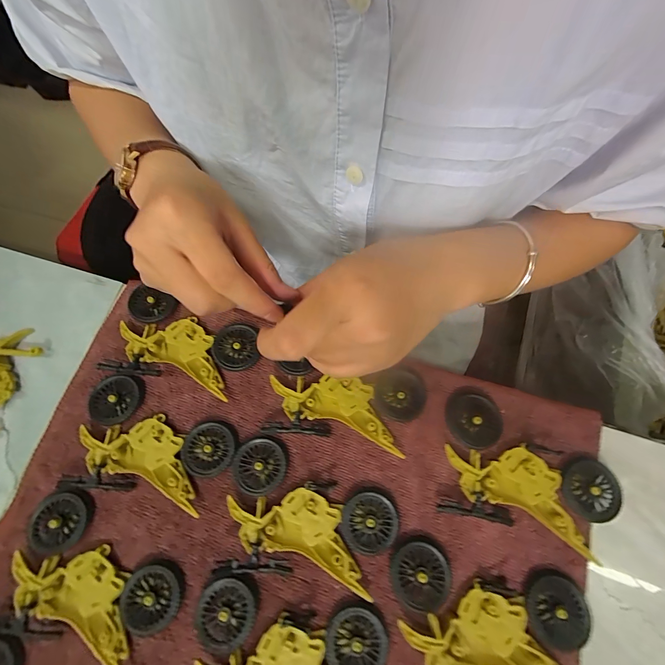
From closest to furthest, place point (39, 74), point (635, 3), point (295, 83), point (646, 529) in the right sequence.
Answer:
point (635, 3)
point (295, 83)
point (646, 529)
point (39, 74)

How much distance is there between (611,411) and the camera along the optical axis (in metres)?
0.325

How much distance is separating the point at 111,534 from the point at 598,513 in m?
0.328

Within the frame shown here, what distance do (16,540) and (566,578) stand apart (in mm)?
367

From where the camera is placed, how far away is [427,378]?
0.237m

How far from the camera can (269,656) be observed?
185 mm

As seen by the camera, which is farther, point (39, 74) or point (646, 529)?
point (39, 74)

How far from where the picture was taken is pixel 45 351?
0.261 meters

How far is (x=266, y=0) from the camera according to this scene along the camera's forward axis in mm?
140

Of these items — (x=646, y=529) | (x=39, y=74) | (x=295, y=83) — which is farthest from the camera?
(x=39, y=74)

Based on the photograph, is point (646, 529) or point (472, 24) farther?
point (646, 529)

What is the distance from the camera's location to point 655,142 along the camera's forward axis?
0.486 ft

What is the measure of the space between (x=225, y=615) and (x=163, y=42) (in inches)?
13.10

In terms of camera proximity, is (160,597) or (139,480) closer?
(160,597)

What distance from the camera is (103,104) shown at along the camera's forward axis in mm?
249

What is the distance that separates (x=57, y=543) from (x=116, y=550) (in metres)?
0.038

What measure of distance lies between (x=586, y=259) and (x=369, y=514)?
24.4 cm

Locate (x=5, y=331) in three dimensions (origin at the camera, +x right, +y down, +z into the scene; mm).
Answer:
(-283, -1, 267)

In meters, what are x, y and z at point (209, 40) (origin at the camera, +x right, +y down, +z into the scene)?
(-0.063, -0.148, 0.156)

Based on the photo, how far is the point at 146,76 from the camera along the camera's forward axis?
0.186 meters

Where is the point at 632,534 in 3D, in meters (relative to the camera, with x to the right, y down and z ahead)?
(0.200, 0.135, 0.206)

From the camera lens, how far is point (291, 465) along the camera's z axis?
22.3 centimetres

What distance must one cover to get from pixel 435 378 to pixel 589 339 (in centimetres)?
29.1
